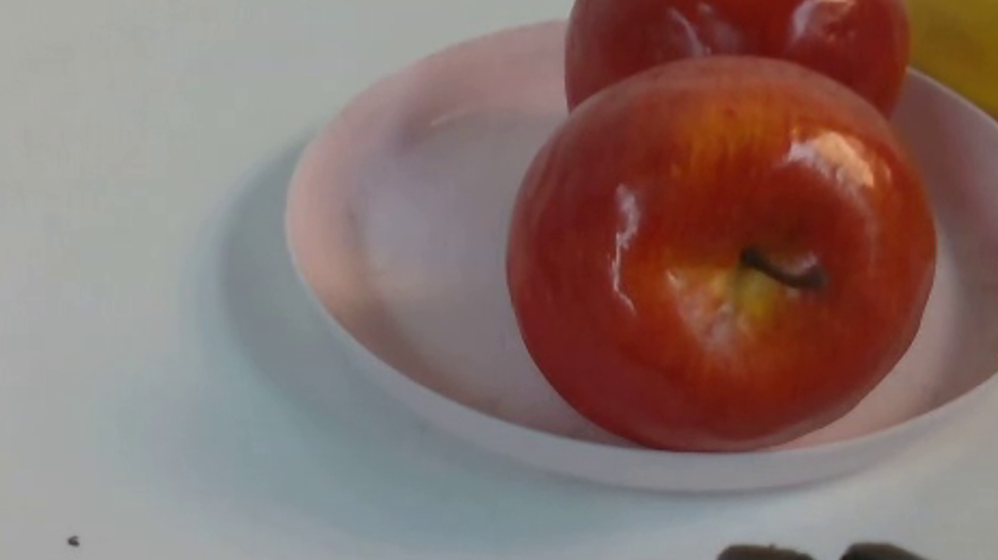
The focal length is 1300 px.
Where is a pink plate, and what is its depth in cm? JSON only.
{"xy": [399, 194], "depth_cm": 36.5}
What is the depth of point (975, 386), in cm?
28.1
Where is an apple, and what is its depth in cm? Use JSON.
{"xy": [721, 231], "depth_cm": 24.4}
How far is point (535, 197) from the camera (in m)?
0.265
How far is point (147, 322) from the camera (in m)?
0.334
